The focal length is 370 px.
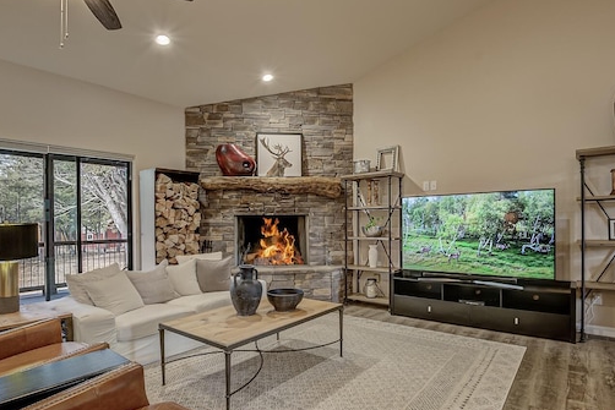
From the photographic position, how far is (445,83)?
4.67m

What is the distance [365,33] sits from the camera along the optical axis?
4.33m

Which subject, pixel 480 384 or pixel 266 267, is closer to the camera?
pixel 480 384

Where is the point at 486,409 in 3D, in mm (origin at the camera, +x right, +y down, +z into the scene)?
(1119, 1278, 2251)

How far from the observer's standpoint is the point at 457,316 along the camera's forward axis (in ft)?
13.1

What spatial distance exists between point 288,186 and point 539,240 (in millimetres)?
3052

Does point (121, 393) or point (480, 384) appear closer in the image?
point (121, 393)

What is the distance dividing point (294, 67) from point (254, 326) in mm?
3443

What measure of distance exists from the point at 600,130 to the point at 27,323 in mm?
5198

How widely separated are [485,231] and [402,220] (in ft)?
3.30

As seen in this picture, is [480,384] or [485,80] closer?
[480,384]

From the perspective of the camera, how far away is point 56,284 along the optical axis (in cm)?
421

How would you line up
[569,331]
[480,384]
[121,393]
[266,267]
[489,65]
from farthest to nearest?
1. [266,267]
2. [489,65]
3. [569,331]
4. [480,384]
5. [121,393]

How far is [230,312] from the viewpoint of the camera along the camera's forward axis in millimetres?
2831

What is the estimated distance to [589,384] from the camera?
2.57m

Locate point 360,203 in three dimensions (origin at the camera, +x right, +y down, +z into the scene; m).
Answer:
(0.75, -0.01, 5.18)

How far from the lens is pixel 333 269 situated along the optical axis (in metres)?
5.07

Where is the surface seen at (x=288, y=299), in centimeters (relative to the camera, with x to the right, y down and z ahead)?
(-15, 74, 284)

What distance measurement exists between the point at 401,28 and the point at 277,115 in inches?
79.8

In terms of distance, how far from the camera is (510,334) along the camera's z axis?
3.67 metres

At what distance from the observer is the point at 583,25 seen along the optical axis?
382cm

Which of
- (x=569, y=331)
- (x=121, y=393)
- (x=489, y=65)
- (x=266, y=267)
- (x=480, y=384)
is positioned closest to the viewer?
(x=121, y=393)

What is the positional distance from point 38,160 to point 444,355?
469cm
